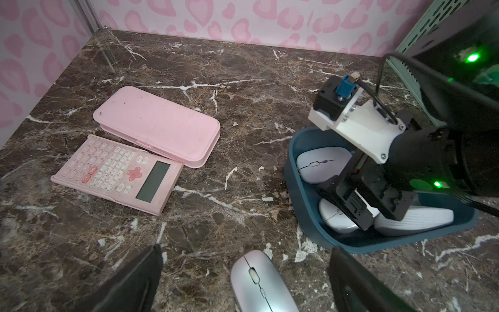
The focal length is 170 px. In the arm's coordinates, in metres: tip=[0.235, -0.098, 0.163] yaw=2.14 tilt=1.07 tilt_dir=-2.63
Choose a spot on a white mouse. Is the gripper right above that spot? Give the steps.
White mouse: pixel (321, 164)
Going straight down, the gripper lands at: (231, 269)
Gap right in the picture ~ 0.141 m
Gap up in the picture ~ 0.137 m
Picture right, in the arm's axes = (cos(yaw), sin(yaw)) = (cos(2.14), sin(2.14)) = (-0.539, 0.842)
Picture up, in the arm's axes = (-sin(yaw), cos(yaw)) = (-0.842, -0.539)
Move = gap right * picture right + gap up * picture up = 0.141 * (-0.539, 0.842) + 0.137 * (-0.842, -0.539) = (-0.191, 0.045) m
Target = tip + move = (0.235, -0.098) + (-0.191, 0.045) = (0.044, -0.053) m
Distance to move = sqrt((-0.191)**2 + 0.045**2) = 0.196 m
Lined up (within 0.02 m)? 0.196 >= 0.02, so no
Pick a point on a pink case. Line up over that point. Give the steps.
Pink case: pixel (165, 127)
Going straight down, the gripper lands at: (231, 269)
Gap right in the picture ~ -0.116 m
Gap up in the picture ~ 0.186 m
Picture right, in the arm's axes = (cos(yaw), sin(yaw)) = (cos(2.14), sin(2.14)) = (-0.539, 0.842)
Picture up, in the arm's axes = (-sin(yaw), cos(yaw)) = (-0.842, -0.539)
Move = gap right * picture right + gap up * picture up = -0.116 * (-0.539, 0.842) + 0.186 * (-0.842, -0.539) = (-0.094, -0.198) m
Target = tip + move = (0.235, -0.098) + (-0.094, -0.198) = (0.141, -0.296) m
Distance to move = sqrt((-0.094)**2 + (-0.198)**2) = 0.219 m
Lined up already (within 0.02 m)? 0.219 >= 0.02, so no
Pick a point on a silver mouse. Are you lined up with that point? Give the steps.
Silver mouse: pixel (258, 286)
Going straight down, the gripper lands at: (231, 269)
Gap right in the picture ~ 0.031 m
Gap up in the picture ~ -0.016 m
Picture right, in the arm's axes = (cos(yaw), sin(yaw)) = (cos(2.14), sin(2.14)) = (-0.539, 0.842)
Picture up, in the arm's axes = (-sin(yaw), cos(yaw)) = (-0.842, -0.539)
Move = gap right * picture right + gap up * picture up = 0.031 * (-0.539, 0.842) + (-0.016) * (-0.842, -0.539) = (-0.003, 0.035) m
Target = tip + move = (0.235, -0.098) + (-0.003, 0.035) = (0.232, -0.063) m
Distance to move = sqrt((-0.003)**2 + 0.035**2) = 0.035 m
Lined up (within 0.02 m)? 0.035 >= 0.02, so no
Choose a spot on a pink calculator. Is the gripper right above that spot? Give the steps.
Pink calculator: pixel (111, 170)
Going straight down, the gripper lands at: (231, 269)
Gap right in the picture ~ -0.179 m
Gap up in the picture ~ 0.114 m
Picture right, in the arm's axes = (cos(yaw), sin(yaw)) = (cos(2.14), sin(2.14)) = (-0.539, 0.842)
Picture up, in the arm's axes = (-sin(yaw), cos(yaw)) = (-0.842, -0.539)
Move = gap right * picture right + gap up * picture up = -0.179 * (-0.539, 0.842) + 0.114 * (-0.842, -0.539) = (0.000, -0.212) m
Target = tip + move = (0.235, -0.098) + (0.000, -0.212) = (0.235, -0.310) m
Distance to move = sqrt(0.000**2 + (-0.212)**2) = 0.212 m
Lined up (within 0.02 m)? 0.212 >= 0.02, so no
